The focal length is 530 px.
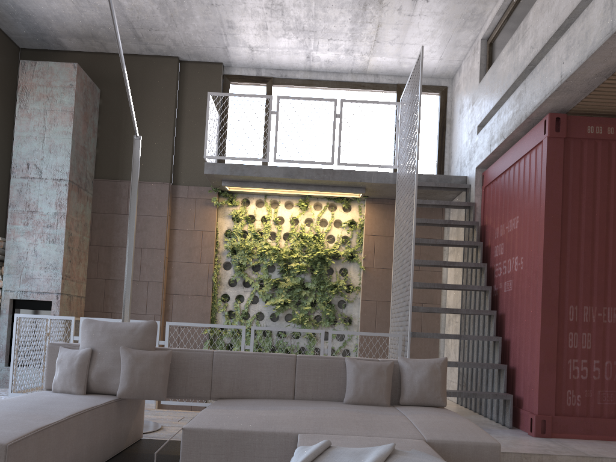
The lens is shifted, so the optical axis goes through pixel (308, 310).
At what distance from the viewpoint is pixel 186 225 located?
8155 millimetres

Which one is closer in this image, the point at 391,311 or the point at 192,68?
the point at 391,311

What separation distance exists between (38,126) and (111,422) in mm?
5547

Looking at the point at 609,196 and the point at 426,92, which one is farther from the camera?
the point at 426,92

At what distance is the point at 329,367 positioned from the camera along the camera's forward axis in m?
3.93

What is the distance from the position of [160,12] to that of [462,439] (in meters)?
6.88

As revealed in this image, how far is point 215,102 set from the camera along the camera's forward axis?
8.25 meters

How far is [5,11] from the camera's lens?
719 cm

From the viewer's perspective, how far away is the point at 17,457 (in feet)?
7.80

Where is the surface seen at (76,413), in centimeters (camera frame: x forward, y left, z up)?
(298, 131, -58)

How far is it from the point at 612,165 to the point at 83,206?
678 cm

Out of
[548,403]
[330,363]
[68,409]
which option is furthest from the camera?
[548,403]

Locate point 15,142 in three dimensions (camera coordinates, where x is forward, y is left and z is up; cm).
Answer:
(727, 403, 231)

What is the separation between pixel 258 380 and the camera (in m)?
3.92

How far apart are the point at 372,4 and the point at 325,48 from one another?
47.5 inches

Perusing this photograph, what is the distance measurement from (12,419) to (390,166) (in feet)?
19.4

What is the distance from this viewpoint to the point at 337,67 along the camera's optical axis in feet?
27.1

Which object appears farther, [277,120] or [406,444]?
[277,120]

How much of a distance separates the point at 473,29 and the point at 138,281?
5896 mm

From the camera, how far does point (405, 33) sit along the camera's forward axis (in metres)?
7.22

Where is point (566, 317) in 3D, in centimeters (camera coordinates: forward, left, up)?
(503, -246, -7)

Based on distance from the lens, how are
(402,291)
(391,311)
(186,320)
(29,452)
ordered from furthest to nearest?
(186,320)
(391,311)
(402,291)
(29,452)

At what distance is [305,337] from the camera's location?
8208 mm
